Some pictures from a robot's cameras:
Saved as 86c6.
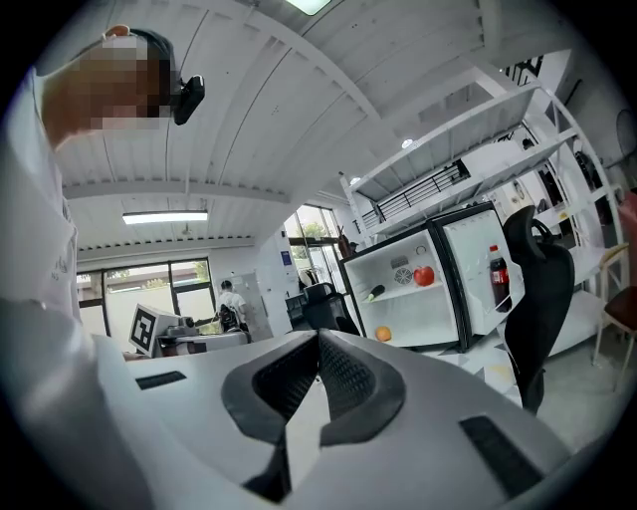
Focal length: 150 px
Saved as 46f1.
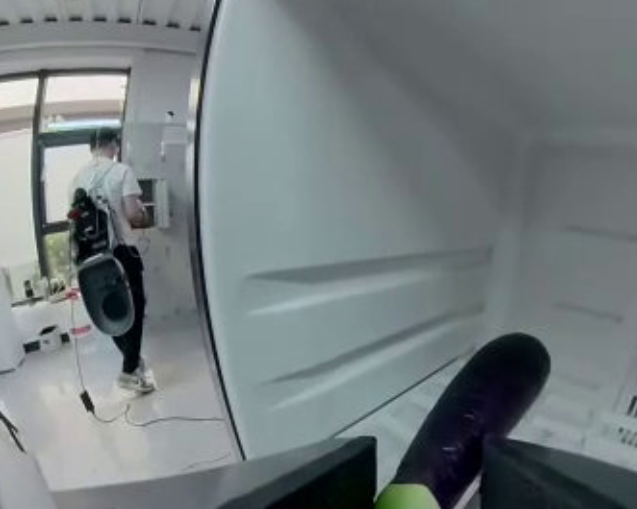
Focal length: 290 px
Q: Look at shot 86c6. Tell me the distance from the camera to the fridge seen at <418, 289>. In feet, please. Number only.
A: 1.6
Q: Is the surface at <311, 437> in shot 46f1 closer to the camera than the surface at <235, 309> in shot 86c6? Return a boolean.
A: true
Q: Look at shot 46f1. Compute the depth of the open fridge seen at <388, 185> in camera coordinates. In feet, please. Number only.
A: 0.4
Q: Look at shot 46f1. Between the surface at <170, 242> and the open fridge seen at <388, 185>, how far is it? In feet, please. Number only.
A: 9.6
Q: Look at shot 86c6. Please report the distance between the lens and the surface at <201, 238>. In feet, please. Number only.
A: 9.8
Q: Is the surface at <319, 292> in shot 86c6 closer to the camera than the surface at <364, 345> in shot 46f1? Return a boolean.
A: false
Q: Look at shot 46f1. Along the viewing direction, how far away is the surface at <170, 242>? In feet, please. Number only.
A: 8.9
